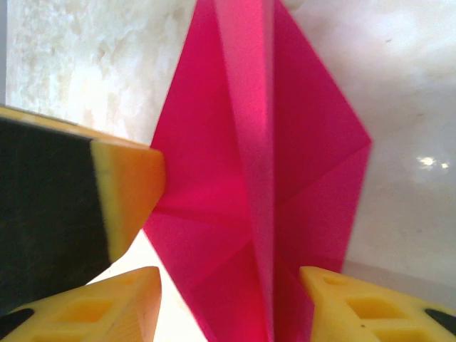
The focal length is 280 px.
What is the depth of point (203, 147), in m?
0.111
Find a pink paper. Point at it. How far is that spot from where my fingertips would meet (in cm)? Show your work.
Where the fingertips would meet: at (230, 279), depth ≈ 9.3 cm
Pink paper: at (279, 144), depth ≈ 10.0 cm
Ahead = object depth − fingertip depth = 10.0 − 9.3 = 0.7 cm
Right of the fingertips ≈ 1.8 cm
Down from the fingertips ≈ -4.6 cm
Distance = √(ahead² + right² + down²) = √(0.7² + 1.8² + (-4.6)²) = 5.0 cm
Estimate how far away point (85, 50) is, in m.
0.227
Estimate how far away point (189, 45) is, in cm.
10.8
